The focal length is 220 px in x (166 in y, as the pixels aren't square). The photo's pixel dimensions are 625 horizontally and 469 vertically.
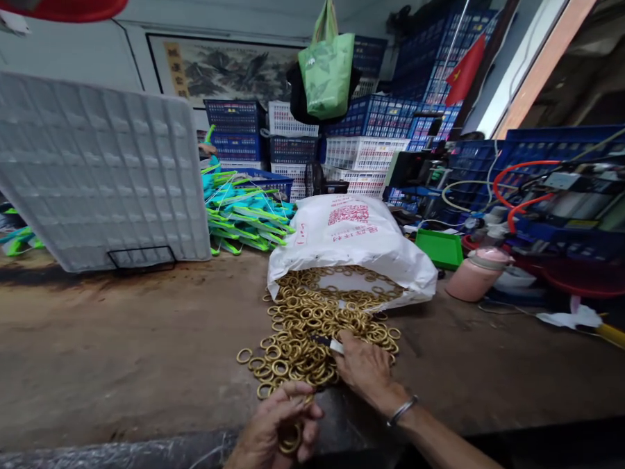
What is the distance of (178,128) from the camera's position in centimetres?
44.5

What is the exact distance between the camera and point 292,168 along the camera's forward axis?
9.312ft

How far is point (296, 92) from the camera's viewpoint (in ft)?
2.688

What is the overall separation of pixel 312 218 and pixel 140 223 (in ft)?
1.742

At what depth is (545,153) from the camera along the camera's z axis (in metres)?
0.732

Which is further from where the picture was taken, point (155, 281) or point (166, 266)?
point (166, 266)

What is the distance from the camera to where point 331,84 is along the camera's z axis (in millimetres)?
714

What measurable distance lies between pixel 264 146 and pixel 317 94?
97.73 inches

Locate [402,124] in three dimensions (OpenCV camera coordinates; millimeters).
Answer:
(875, -1430, 2185)

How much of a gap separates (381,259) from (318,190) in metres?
1.053

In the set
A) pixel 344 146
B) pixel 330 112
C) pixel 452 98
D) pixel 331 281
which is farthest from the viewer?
pixel 344 146

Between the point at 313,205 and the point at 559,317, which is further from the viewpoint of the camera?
the point at 313,205

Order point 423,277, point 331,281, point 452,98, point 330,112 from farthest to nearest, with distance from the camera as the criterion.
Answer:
1. point 452,98
2. point 330,112
3. point 331,281
4. point 423,277

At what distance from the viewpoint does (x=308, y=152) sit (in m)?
2.674

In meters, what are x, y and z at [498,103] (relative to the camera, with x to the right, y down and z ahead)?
(1.700, -1.600, 2.115)

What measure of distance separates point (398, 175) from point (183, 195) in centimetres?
78.6

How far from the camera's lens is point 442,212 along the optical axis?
1.193 metres

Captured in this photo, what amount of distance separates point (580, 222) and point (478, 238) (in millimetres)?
194

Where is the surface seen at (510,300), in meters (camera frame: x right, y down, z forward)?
(0.513, 0.230, 0.598)

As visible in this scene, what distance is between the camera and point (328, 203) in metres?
0.887

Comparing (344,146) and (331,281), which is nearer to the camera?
(331,281)

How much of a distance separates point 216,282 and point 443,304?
61.2cm

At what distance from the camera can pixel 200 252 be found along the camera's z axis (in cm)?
66.8
